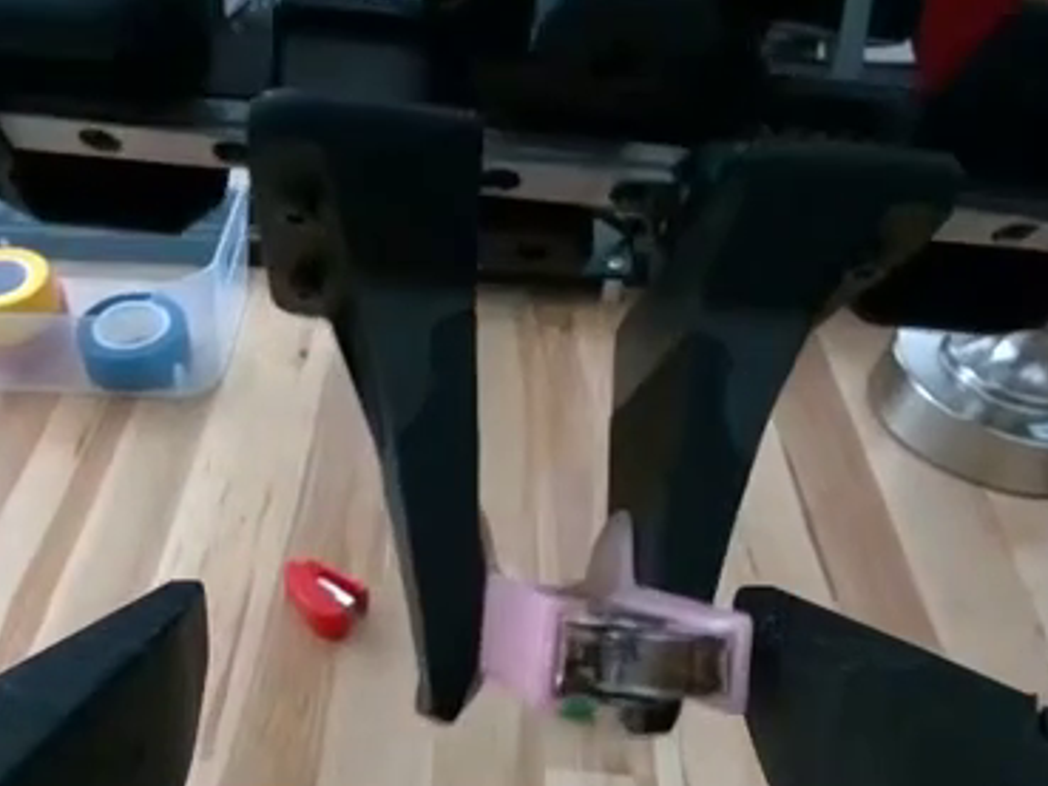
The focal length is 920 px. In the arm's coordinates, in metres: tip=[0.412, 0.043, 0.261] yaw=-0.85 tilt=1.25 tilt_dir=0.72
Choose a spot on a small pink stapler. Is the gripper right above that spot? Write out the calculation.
Small pink stapler: pixel (617, 651)
Where the gripper would land: (477, 645)
Offset right in the image ≈ 0.013 m
Offset up in the image ≈ -0.009 m
Image right, in the arm's axes = (cos(yaw), sin(yaw)) = (cos(-0.85), sin(-0.85)) = (0.660, -0.751)
Image up, in the arm's axes = (-sin(yaw), cos(yaw)) = (0.751, 0.660)
Move = offset right × image right + offset up × image up = 0.013 × (0.660, -0.751) + (-0.009) × (0.751, 0.660) = (0.002, -0.016) m
Goal = tip + move = (0.412, 0.043) + (0.002, -0.016) = (0.414, 0.027) m
Distance to move = √(0.002² + (-0.016)²) = 0.016 m
Lined up (within 0.02 m)? 0.016 < 0.02, so yes
